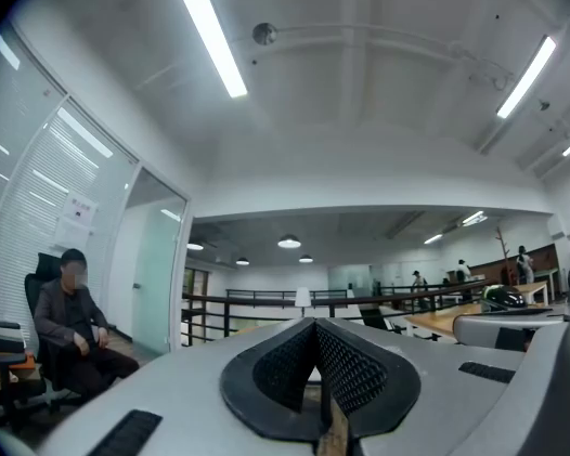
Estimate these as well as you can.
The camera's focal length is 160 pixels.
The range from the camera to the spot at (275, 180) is 234 centimeters.
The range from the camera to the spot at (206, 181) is 268 centimeters.
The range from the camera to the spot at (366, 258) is 604 centimeters.
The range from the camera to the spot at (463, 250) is 399 centimeters.
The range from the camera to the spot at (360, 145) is 226 centimeters.
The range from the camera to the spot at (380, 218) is 494 centimeters.
